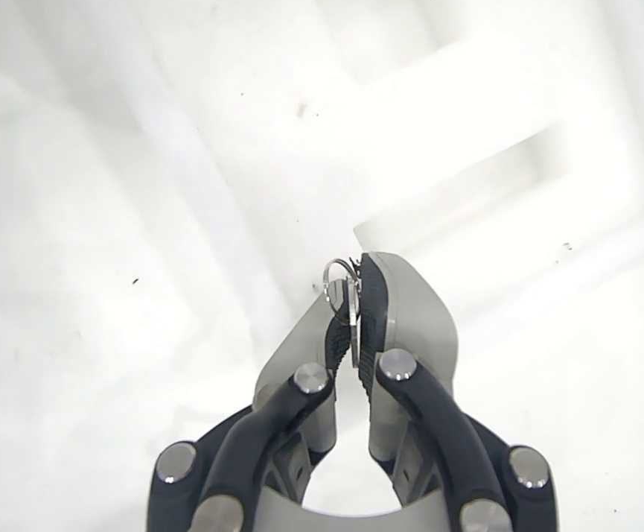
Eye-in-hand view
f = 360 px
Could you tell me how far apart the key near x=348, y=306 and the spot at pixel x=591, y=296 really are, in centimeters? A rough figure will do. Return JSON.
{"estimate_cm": 17}
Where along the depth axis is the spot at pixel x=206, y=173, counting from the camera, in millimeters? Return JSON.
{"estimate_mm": 136}
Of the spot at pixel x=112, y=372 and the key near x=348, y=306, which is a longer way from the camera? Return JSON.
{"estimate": "spot at pixel x=112, y=372"}
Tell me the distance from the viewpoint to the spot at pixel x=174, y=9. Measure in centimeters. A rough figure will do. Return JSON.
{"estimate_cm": 13}
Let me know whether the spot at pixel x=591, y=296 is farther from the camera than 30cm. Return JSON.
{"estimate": false}
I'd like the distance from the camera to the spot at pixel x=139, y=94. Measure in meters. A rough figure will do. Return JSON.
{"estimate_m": 0.13}
